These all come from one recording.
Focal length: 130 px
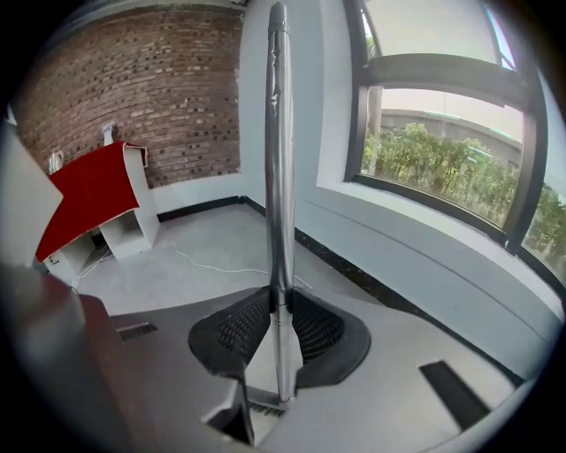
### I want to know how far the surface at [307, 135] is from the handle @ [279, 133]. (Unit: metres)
0.606 meters

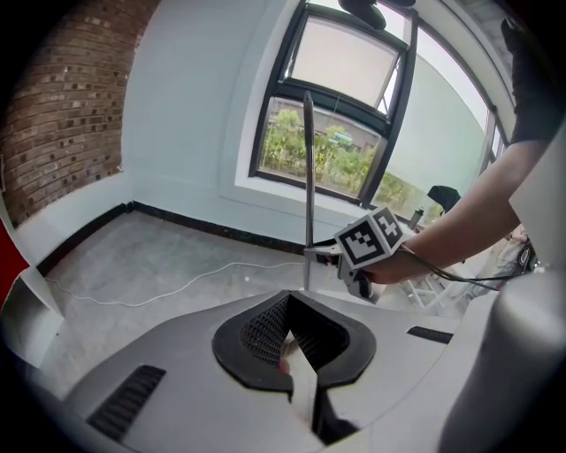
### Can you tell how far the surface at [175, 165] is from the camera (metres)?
0.637 meters

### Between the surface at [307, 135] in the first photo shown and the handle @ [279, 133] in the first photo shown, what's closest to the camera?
The handle @ [279, 133] in the first photo shown

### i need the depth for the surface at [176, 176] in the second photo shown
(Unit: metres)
0.668 meters

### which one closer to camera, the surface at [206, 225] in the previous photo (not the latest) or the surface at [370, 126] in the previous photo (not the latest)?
The surface at [370, 126] in the previous photo (not the latest)

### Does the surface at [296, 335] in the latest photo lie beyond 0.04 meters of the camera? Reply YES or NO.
YES

